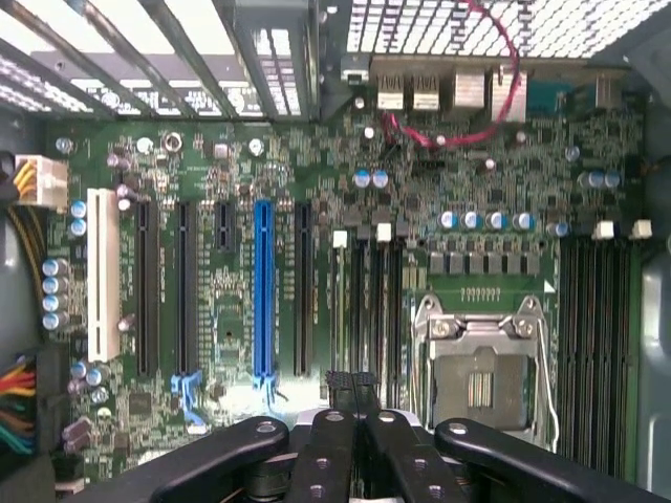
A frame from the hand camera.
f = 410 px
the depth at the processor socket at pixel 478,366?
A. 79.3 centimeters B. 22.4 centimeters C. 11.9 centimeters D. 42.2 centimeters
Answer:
B. 22.4 centimeters
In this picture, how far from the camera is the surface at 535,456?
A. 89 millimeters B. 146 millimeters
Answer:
A. 89 millimeters
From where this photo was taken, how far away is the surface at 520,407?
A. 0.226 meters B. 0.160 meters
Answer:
A. 0.226 meters
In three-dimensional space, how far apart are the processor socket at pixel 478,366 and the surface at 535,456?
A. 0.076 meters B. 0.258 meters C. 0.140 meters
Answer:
C. 0.140 meters
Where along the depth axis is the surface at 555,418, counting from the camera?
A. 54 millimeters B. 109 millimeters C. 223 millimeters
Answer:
C. 223 millimeters
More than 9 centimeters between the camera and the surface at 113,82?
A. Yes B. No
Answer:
A. Yes
